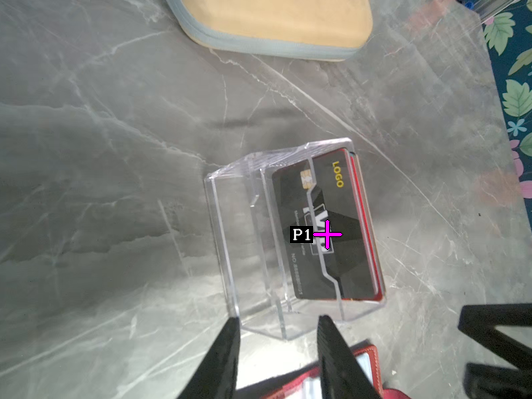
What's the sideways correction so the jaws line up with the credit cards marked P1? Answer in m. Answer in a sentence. Measured sideways from the fingers, the position of the credit cards marked P1 is 0.030 metres to the right.
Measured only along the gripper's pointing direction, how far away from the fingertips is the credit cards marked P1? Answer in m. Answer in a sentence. The fingertips would draw even with the credit cards marked P1 after a forward move of 0.059 metres.
